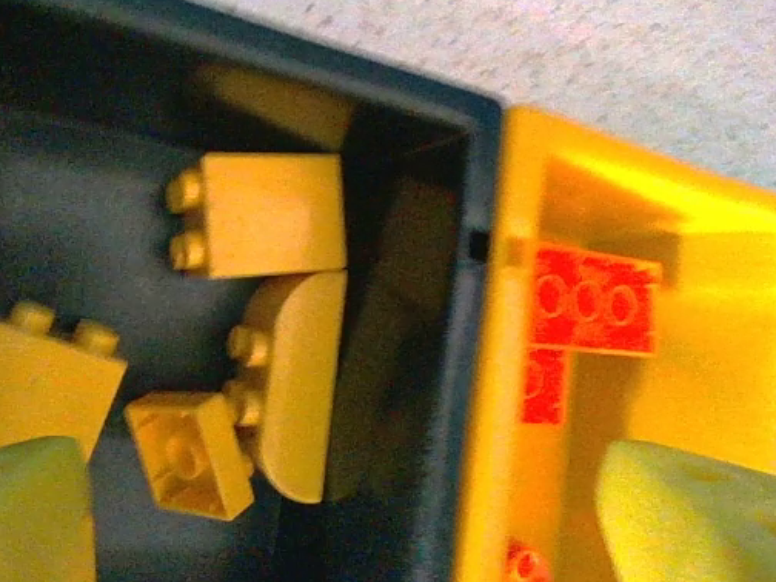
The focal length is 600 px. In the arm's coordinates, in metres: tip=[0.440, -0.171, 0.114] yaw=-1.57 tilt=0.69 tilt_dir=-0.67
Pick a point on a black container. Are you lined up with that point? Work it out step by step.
Black container: at (22, 116)
Where the gripper would land if lowered straight down: (217, 393)
Gap right in the picture ≈ -0.048 m
Gap up in the picture ≈ 0.074 m
Picture right, in the arm's axes = (cos(yaw), sin(yaw)) = (cos(-1.57), sin(-1.57)) = (0.001, -1.000)
Picture up, in the arm's axes = (-sin(yaw), cos(yaw)) = (1.000, 0.001)
Move = gap right × picture right + gap up × picture up = -0.048 × (0.001, -1.000) + 0.074 × (1.000, 0.001) = (0.074, 0.048) m
Goal = tip + move = (0.440, -0.171) + (0.074, 0.048) = (0.514, -0.123) m
Distance to move = √(0.074² + 0.048²) = 0.088 m
Lined up (within 0.02 m)? 0.088 ≥ 0.02, so no
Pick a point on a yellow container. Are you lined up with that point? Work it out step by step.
Yellow container: at (710, 396)
Where the gripper would land if lowered straight down: (217, 393)
Gap right in the picture ≈ 0.156 m
Gap up in the picture ≈ -0.008 m
Picture right, in the arm's axes = (cos(yaw), sin(yaw)) = (cos(-1.57), sin(-1.57)) = (0.001, -1.000)
Picture up, in the arm's axes = (-sin(yaw), cos(yaw)) = (1.000, 0.001)
Move = gap right × picture right + gap up × picture up = 0.156 × (0.001, -1.000) + (-0.008) × (1.000, 0.001) = (-0.008, -0.156) m
Goal = tip + move = (0.440, -0.171) + (-0.008, -0.156) = (0.432, -0.327) m
Distance to move = √((-0.008)² + (-0.156)²) = 0.156 m
Lined up (within 0.02 m)? 0.156 ≥ 0.02, so no
